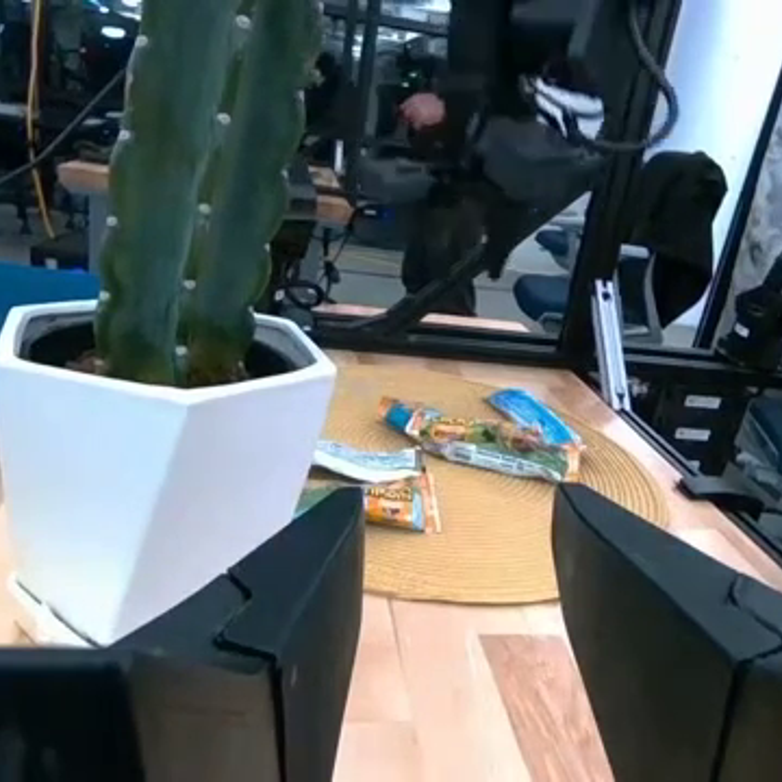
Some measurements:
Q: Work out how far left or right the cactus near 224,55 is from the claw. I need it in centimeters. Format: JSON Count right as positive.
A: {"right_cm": -7.2}
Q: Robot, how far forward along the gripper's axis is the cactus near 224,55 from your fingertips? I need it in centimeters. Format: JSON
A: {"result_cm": 17.2}
